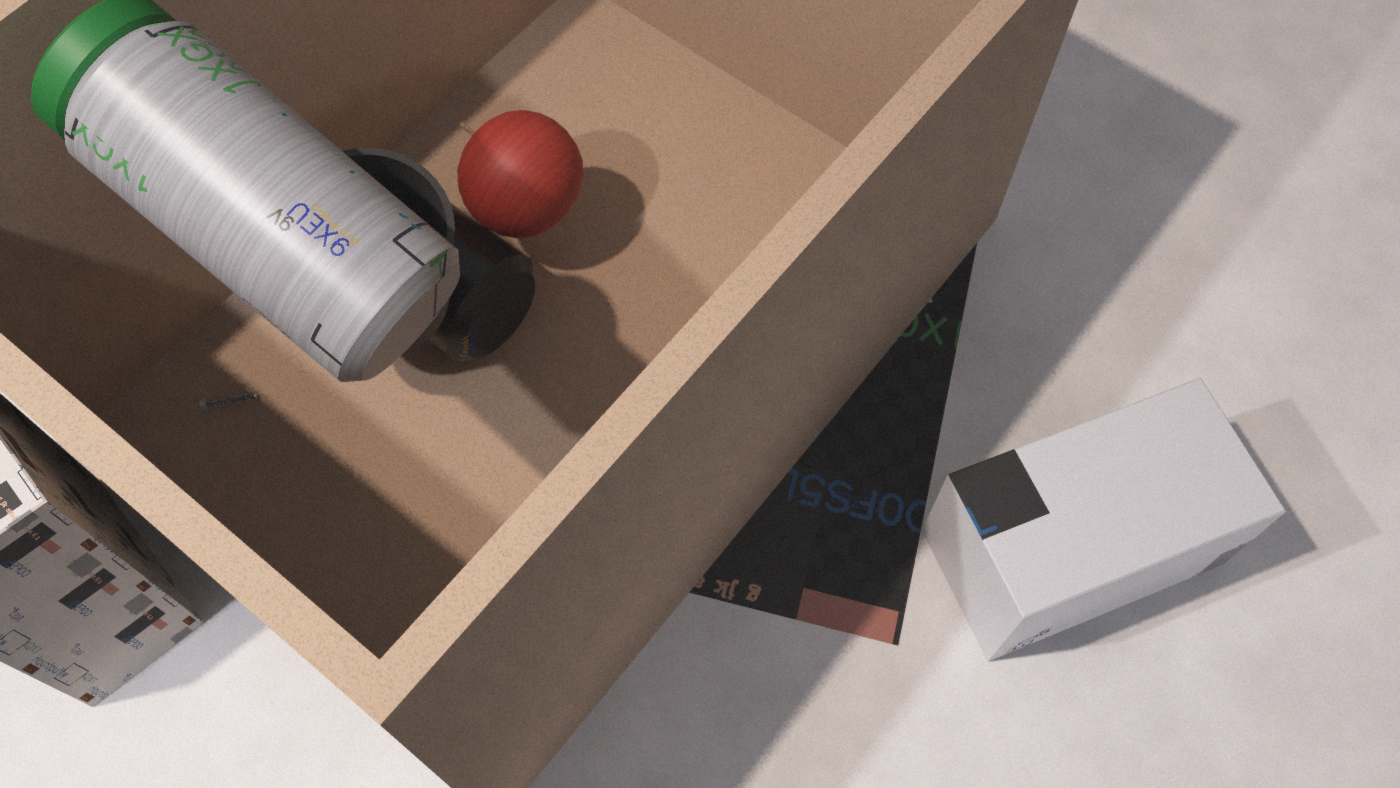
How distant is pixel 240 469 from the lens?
2.025ft

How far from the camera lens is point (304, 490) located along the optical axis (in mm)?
612

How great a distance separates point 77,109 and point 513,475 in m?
0.258

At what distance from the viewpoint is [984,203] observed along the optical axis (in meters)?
0.630

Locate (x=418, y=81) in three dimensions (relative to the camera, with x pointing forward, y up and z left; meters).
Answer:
(0.685, 0.169, 0.152)

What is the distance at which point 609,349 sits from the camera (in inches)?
25.44

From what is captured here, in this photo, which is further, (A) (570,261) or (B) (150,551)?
(A) (570,261)

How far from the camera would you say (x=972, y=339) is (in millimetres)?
652

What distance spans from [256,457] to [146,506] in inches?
9.76

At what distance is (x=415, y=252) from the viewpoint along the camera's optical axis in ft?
1.458

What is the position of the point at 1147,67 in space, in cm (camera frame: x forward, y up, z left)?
(73.0, 18.8, -25.8)

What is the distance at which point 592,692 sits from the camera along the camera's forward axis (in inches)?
21.58

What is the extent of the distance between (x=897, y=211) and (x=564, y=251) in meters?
0.234

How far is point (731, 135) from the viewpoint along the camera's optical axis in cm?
70.5

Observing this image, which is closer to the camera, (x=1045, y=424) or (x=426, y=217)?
(x=426, y=217)

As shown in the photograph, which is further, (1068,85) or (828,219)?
(1068,85)

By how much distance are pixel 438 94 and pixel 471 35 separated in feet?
0.123

